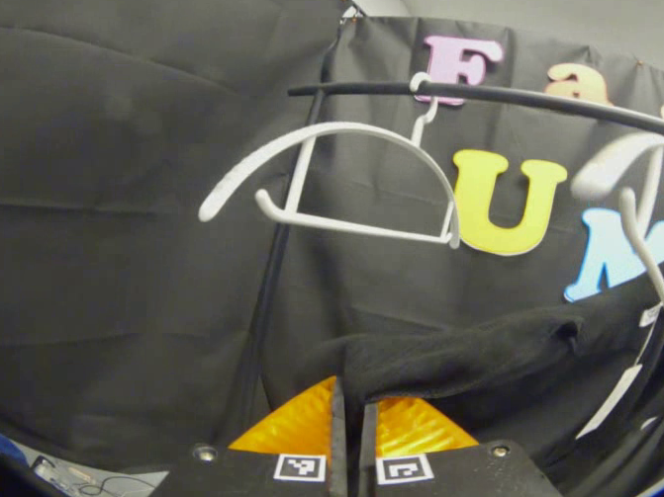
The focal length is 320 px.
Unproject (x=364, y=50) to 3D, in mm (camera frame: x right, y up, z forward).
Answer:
(115, 859, 989)

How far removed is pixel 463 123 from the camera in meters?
0.86

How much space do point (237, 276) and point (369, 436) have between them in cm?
99.0

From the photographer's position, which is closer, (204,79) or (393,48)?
(204,79)

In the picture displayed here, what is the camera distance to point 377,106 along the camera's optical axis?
0.97 meters

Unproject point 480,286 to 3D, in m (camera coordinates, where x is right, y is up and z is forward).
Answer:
(0.403, -0.124, 0.794)

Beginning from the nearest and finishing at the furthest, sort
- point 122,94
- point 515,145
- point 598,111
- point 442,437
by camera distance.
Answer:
point 442,437 → point 598,111 → point 122,94 → point 515,145

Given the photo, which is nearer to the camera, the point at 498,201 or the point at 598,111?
the point at 598,111

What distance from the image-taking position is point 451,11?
1.55m

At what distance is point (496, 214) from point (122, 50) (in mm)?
1106

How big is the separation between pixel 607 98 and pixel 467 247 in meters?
0.72

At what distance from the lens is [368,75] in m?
1.00

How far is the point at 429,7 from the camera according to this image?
158.0 centimetres

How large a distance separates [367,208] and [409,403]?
911mm

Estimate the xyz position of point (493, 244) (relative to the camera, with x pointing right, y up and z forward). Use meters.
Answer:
(0.443, 0.005, 0.792)

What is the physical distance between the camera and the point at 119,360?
2.387ft

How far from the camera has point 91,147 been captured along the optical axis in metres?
0.52

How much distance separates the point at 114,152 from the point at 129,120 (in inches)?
3.67

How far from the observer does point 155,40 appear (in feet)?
1.70

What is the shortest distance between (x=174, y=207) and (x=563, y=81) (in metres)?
1.24

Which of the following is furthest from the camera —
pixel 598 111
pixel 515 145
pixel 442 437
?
pixel 515 145

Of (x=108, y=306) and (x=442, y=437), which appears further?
(x=108, y=306)

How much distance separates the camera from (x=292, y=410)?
101 mm
